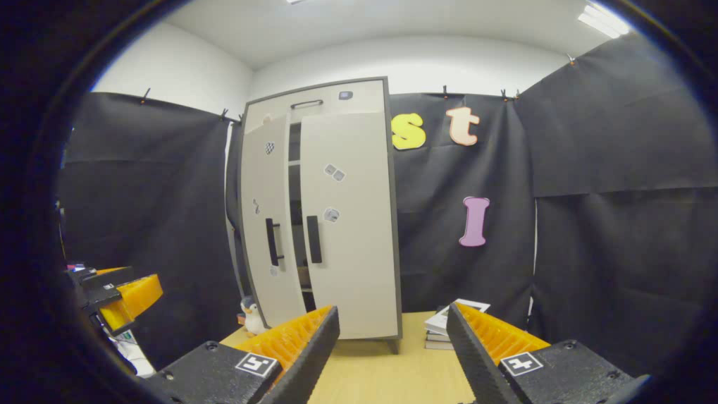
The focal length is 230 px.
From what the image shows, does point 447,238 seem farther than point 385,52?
No

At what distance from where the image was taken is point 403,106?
3.921 feet

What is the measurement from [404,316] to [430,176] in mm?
829

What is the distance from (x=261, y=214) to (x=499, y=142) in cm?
122.9

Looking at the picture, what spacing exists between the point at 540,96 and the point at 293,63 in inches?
78.00

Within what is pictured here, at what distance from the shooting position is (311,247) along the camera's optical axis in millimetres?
613

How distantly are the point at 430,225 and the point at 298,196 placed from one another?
756mm

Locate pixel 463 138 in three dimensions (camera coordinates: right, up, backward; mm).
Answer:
(567, 413, -1098)

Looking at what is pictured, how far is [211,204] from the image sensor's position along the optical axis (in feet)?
3.781

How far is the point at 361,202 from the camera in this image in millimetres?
620

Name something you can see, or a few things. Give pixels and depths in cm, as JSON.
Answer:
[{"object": "shoe cabinet", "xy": [320, 218], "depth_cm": 62.1}, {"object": "books", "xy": [437, 333], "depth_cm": 66.7}, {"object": "small penguin toy", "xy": [251, 315], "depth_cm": 75.1}]

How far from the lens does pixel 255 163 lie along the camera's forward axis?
656mm

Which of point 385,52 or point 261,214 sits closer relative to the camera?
point 261,214

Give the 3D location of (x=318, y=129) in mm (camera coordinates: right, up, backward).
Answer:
(-124, 246, -632)

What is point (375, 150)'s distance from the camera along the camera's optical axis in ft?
2.052

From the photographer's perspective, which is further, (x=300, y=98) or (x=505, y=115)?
(x=505, y=115)

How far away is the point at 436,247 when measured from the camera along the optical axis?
1.111 metres

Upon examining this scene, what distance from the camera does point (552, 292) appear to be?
0.725 metres
